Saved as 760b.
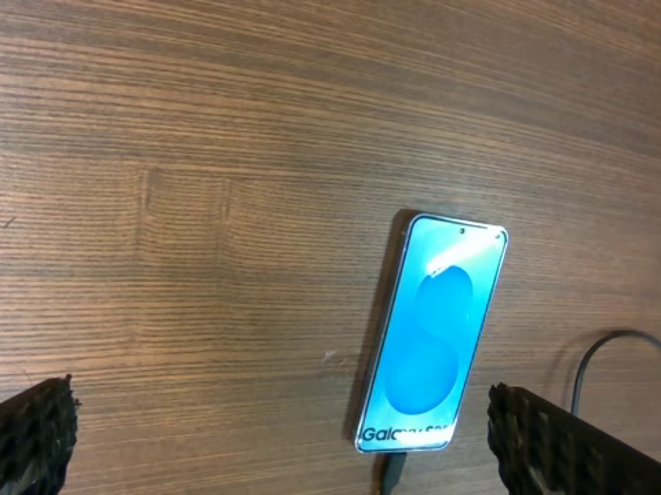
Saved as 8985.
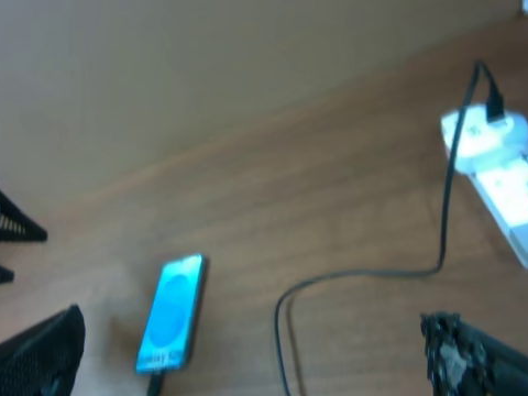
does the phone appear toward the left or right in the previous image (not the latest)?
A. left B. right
B
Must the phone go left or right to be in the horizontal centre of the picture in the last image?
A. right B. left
A
